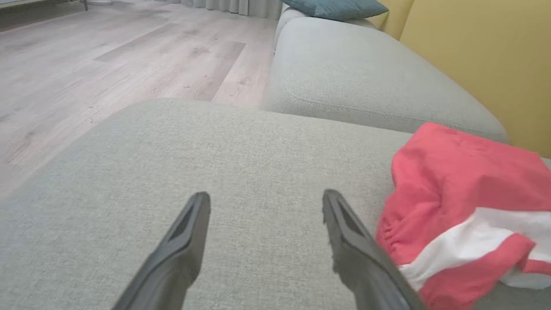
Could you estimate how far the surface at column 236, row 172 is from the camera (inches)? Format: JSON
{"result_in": 11.8}
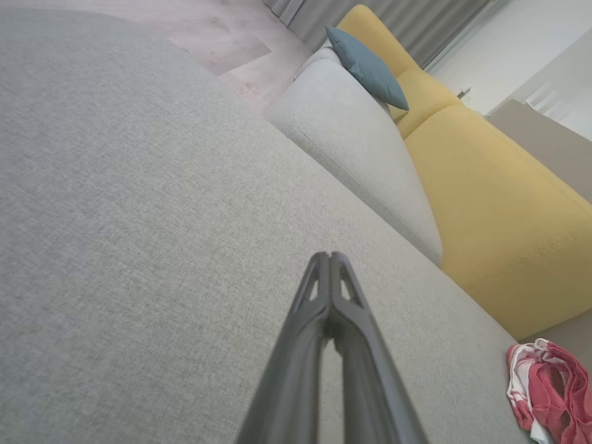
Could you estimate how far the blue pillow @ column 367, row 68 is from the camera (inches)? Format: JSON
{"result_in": 61.4}
